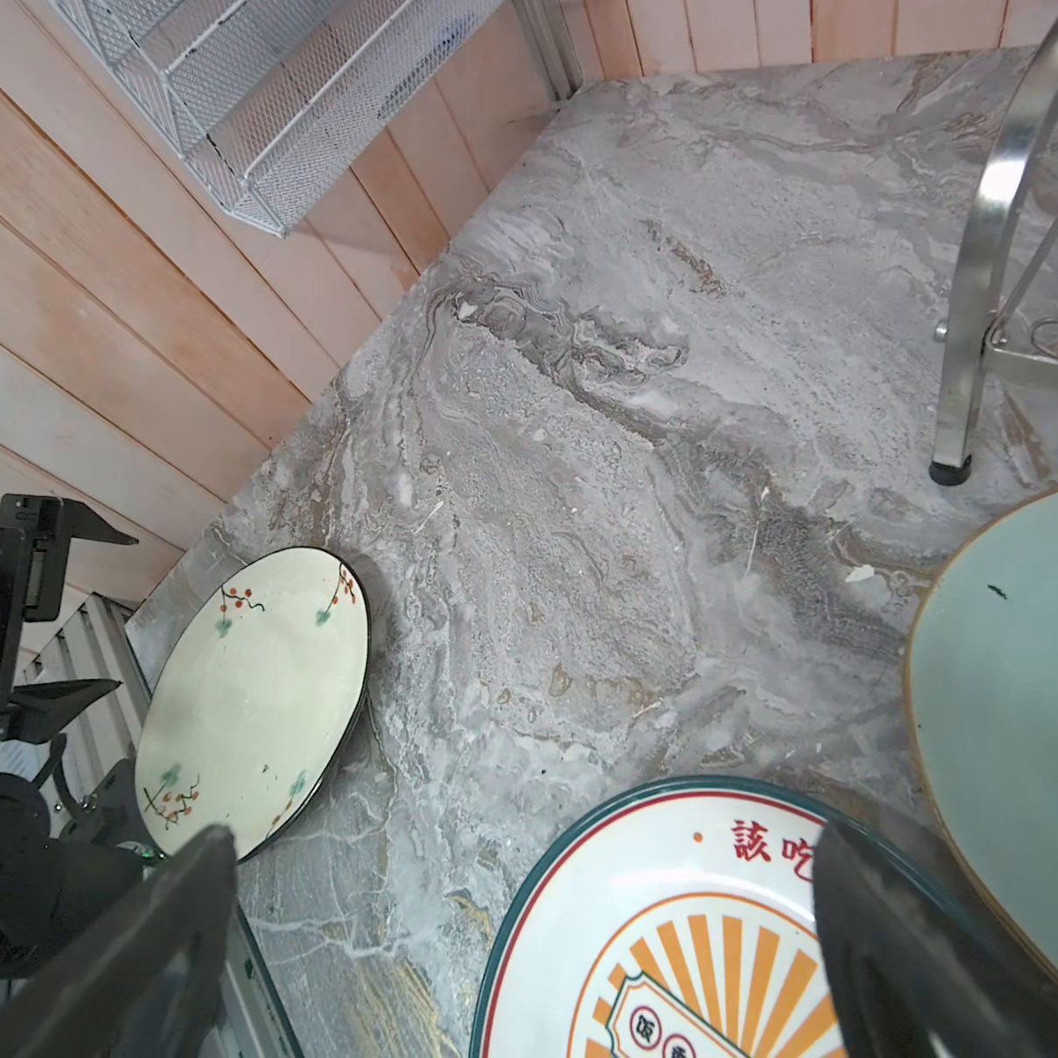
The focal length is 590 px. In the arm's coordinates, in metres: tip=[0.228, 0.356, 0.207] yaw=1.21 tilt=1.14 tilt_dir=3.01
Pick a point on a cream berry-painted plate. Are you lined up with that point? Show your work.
Cream berry-painted plate: pixel (259, 689)
Going straight down, the gripper lands at: (744, 934)
Error right in the picture ≈ -0.308 m
Error up in the picture ≈ 0.141 m
Picture right, in the arm's axes = (cos(yaw), sin(yaw)) = (cos(1.21), sin(1.21)) = (0.353, 0.936)
Picture up, in the arm's axes = (-sin(yaw), cos(yaw)) = (-0.936, 0.353)
Move = error right × picture right + error up × picture up = -0.308 × (0.353, 0.936) + 0.141 × (-0.936, 0.353) = (-0.241, -0.239) m
New position = tip + move = (0.228, 0.356) + (-0.241, -0.239) = (-0.013, 0.117) m
Distance to move = √((-0.241)² + (-0.239)²) = 0.339 m
Lined up (within 0.02 m)? 0.339 ≥ 0.02, so no
